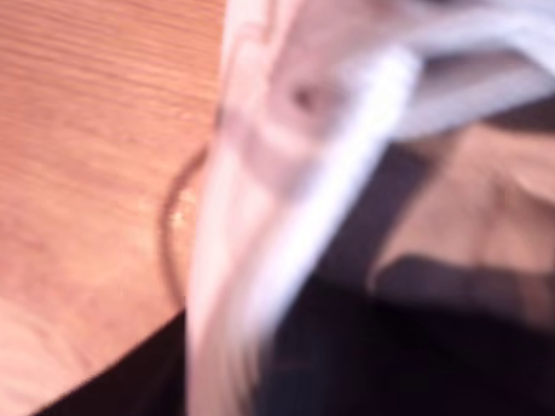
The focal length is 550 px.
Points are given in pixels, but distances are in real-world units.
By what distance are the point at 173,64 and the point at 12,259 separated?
0.080m

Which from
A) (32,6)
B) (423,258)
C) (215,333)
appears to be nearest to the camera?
(215,333)

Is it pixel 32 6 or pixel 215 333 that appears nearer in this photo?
pixel 215 333

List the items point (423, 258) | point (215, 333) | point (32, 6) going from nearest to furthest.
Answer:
point (215, 333) < point (423, 258) < point (32, 6)

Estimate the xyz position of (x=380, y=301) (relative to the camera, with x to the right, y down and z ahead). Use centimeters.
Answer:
(2.5, 2.3, 13.3)

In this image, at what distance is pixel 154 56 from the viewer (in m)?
0.158

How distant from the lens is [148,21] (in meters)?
0.157

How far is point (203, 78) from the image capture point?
15.7cm

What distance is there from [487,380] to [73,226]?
127mm

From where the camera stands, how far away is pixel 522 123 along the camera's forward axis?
13.4cm

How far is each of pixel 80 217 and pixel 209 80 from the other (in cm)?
5.8

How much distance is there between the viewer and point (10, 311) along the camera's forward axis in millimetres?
178

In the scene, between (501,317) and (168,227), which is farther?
(168,227)

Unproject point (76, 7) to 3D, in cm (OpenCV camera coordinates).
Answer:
(-5.8, -5.8, 16.0)

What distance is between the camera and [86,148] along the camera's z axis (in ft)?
0.544

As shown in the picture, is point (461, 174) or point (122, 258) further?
point (122, 258)

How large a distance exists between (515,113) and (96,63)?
116mm

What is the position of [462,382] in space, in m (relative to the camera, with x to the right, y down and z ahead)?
(0.031, 0.029, 0.092)

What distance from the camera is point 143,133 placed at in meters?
0.162

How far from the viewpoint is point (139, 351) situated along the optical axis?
104 mm

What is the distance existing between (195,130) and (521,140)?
0.287ft

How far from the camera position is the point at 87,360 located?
0.175 meters

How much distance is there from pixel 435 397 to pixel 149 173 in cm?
10.5
